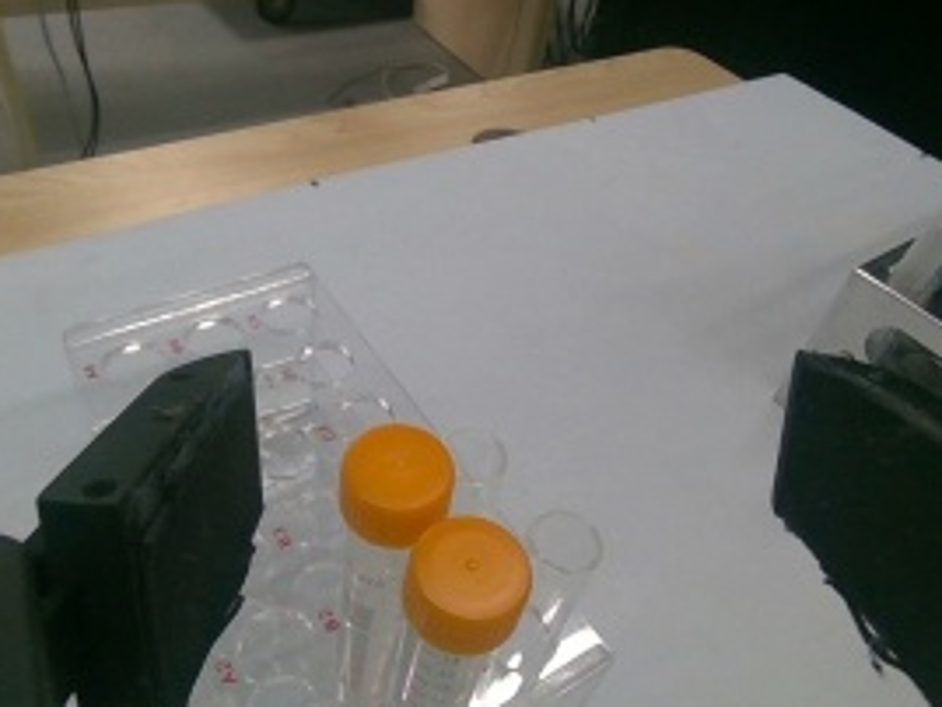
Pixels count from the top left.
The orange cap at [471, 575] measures 0.8 inches across.
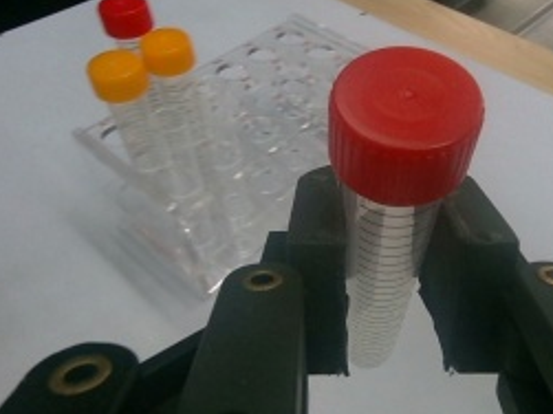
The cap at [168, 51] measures 0.8 inches across.
